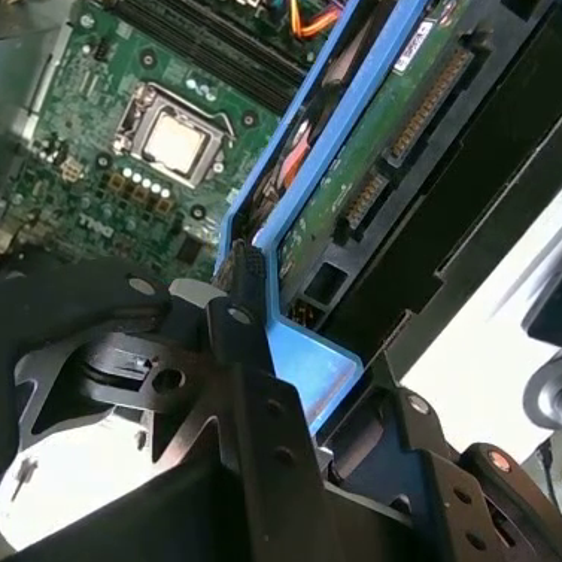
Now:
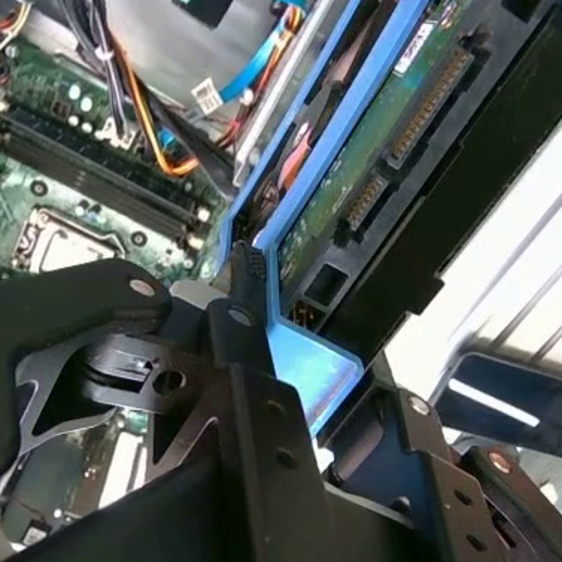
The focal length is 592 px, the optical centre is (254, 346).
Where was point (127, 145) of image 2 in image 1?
[255, 2]
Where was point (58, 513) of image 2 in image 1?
hidden
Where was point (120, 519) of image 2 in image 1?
on the gripper
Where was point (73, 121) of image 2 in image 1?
out of view
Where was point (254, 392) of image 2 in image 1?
on the gripper
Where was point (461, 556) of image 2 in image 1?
on the gripper
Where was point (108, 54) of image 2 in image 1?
out of view
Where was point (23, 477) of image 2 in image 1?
hidden
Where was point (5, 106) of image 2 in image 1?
out of view
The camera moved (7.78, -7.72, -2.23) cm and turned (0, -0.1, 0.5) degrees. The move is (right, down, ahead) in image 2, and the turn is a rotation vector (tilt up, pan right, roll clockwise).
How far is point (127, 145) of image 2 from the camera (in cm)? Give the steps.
In image 1: (255, 2)
Lens distortion: small
With the camera's turn undone = (255, 2) rotated by (0, 0.1, -0.5) degrees = (253, 2)
Shift in y = 2 - 145 = -143 px
Pixels from centre = 2 - 346 = -344 px
Depth = (focal length × move down - pixels from centre × move ahead) / shift = (592 × (-7.72) - (-344) × (-2.23)) / (-143) = (-4570.24 - 767.12) / (-143) = -5337.36 / (-143) = 37.3 cm
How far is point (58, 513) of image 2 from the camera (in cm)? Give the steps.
In image 1: hidden, so can't triangulate
Estimated depth ≈ 40.1 cm
